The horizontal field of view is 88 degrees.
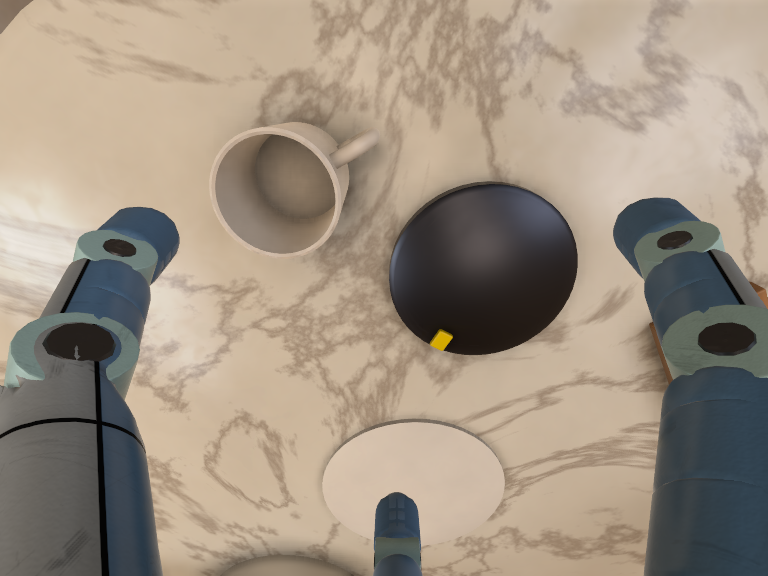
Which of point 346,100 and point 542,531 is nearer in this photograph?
point 346,100

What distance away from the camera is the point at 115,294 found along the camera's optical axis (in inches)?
3.16

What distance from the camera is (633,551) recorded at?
1.937ft

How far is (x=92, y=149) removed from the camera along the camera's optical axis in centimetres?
34.6

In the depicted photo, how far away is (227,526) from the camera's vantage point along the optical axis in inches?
22.52

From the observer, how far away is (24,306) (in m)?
0.415

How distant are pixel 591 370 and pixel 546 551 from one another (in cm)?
33.3

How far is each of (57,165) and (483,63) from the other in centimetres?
37.6

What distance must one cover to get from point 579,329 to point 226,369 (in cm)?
38.9

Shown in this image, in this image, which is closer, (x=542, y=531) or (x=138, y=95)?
(x=138, y=95)

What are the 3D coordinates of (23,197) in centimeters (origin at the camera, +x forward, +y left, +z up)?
(36.5, 33.1, 8.3)

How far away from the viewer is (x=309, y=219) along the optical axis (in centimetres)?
36.2

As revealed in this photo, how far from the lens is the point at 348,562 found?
60.8 centimetres

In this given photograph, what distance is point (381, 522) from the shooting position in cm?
15.7

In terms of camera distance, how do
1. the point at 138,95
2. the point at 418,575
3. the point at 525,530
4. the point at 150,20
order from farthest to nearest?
the point at 525,530 → the point at 138,95 → the point at 150,20 → the point at 418,575

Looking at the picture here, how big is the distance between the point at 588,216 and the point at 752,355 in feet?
1.134

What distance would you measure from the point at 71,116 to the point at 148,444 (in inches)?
15.02

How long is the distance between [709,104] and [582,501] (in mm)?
491

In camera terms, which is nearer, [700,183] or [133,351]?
[133,351]

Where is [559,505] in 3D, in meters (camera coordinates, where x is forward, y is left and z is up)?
(0.546, -0.241, -0.299)

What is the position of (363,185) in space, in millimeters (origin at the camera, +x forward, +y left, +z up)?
(358, 18, 92)

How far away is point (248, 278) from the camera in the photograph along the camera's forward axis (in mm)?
399

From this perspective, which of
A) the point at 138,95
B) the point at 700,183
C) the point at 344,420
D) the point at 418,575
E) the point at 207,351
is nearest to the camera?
the point at 418,575
